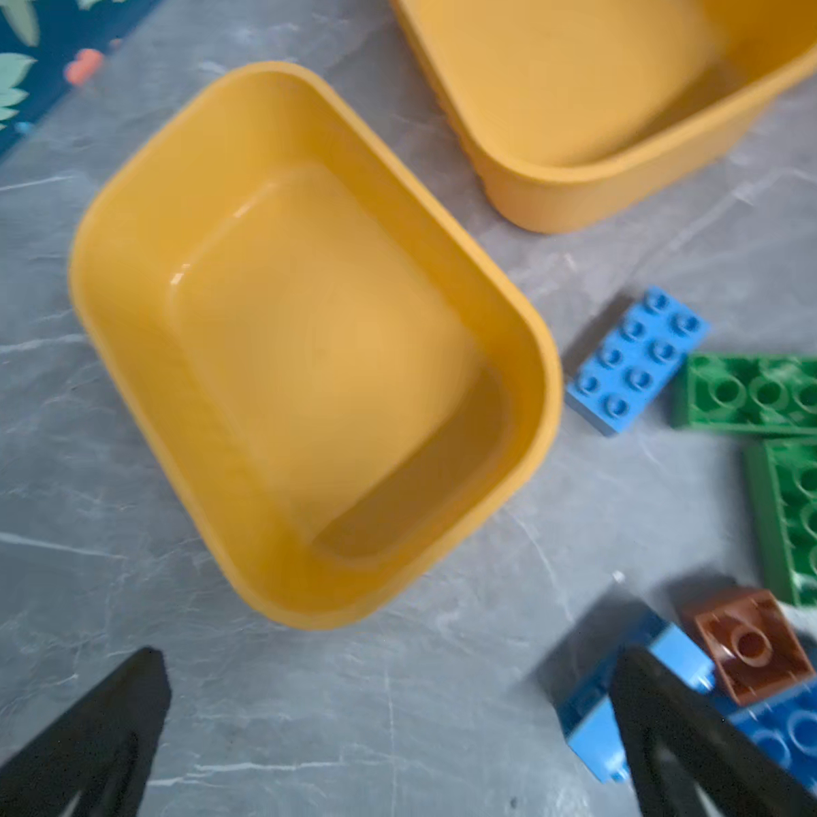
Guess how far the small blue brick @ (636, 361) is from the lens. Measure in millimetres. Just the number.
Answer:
214
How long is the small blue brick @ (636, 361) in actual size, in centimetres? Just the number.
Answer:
7
